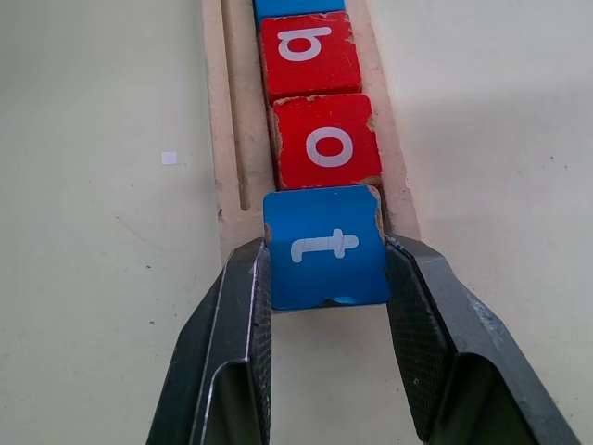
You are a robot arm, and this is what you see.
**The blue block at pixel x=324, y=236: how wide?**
The blue block at pixel x=324, y=236: about 3 centimetres.

